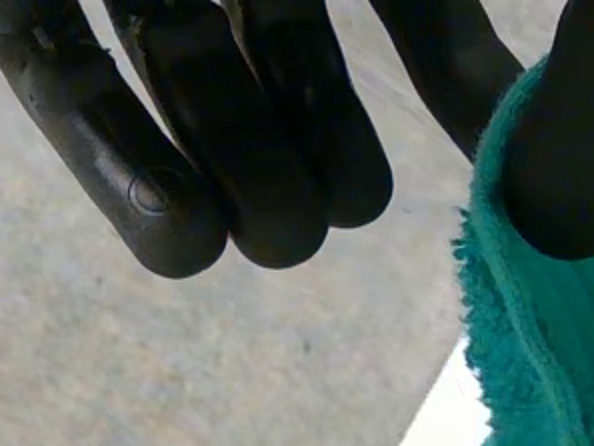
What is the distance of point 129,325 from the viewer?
0.557 m

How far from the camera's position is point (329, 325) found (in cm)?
58.6

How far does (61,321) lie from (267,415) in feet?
0.525

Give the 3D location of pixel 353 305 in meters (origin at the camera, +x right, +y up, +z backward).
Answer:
(0.043, -0.062, -0.591)

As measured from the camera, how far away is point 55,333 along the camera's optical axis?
548mm

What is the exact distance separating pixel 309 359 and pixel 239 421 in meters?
0.068

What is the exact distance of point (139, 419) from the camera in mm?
561

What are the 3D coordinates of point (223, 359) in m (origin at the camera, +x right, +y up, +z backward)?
(-0.053, -0.099, -0.570)

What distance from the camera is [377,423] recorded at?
0.592 m

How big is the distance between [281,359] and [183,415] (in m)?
0.081

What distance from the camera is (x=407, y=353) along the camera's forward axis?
59.9cm

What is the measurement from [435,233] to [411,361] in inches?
4.01

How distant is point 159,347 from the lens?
1.842 ft

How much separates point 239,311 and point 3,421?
176 mm

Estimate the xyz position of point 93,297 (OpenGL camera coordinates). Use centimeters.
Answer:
(-14.0, -5.2, -55.2)

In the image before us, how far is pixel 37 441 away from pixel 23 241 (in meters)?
0.138

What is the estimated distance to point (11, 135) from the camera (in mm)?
546

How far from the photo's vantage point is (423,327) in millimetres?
604
